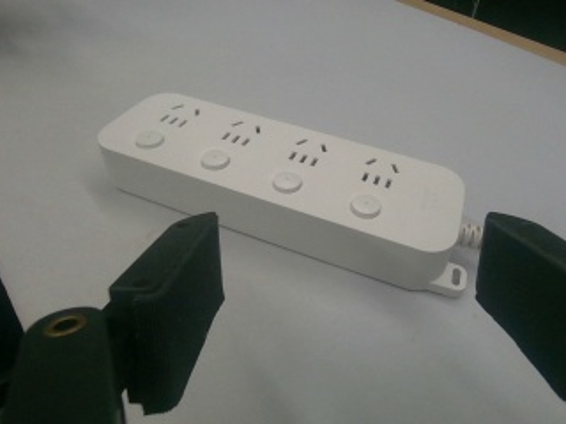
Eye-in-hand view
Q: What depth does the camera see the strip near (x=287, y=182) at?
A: Roughly 19.5 cm from the viewpoint.
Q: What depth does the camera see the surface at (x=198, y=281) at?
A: Roughly 8.4 cm from the viewpoint.
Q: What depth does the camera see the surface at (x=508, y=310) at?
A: Roughly 8.4 cm from the viewpoint.
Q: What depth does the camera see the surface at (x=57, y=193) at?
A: Roughly 23.3 cm from the viewpoint.
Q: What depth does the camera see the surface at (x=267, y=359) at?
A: Roughly 16.5 cm from the viewpoint.
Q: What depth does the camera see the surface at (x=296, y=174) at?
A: Roughly 20.0 cm from the viewpoint.
